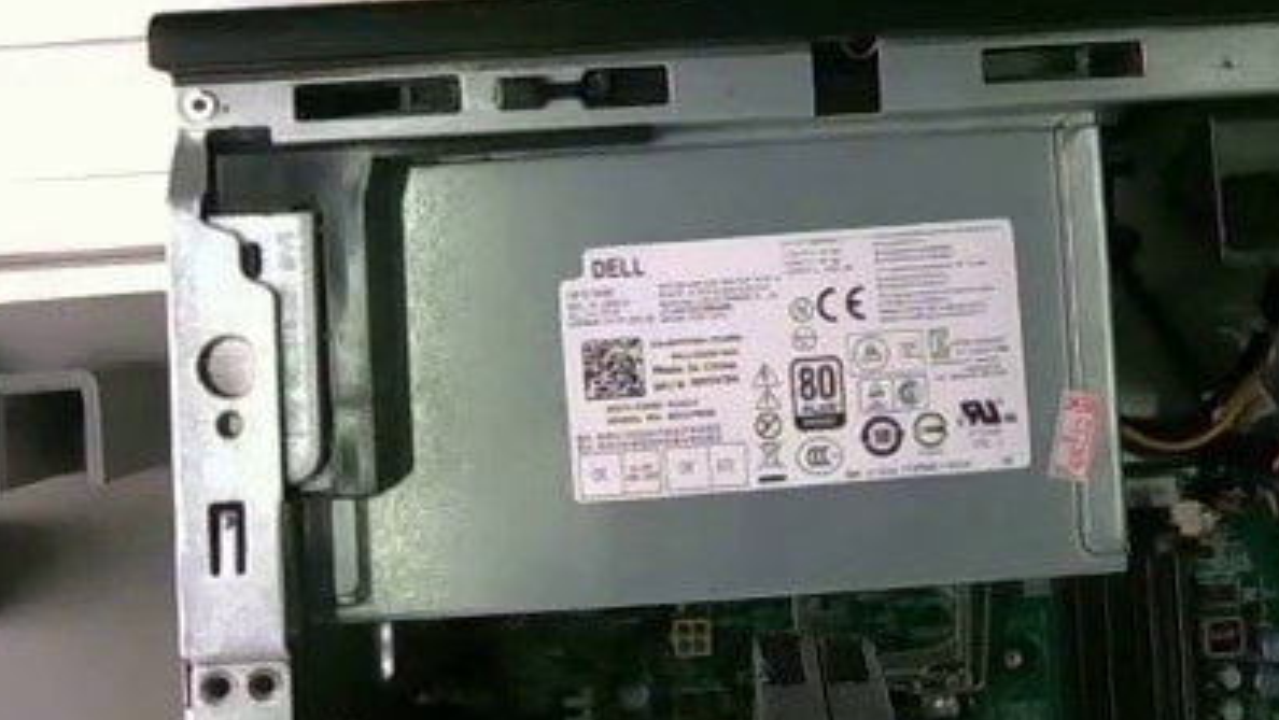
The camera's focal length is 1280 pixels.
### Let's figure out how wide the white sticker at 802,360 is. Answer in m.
0.042

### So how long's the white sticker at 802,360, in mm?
76

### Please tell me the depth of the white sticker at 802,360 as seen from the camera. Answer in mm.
216

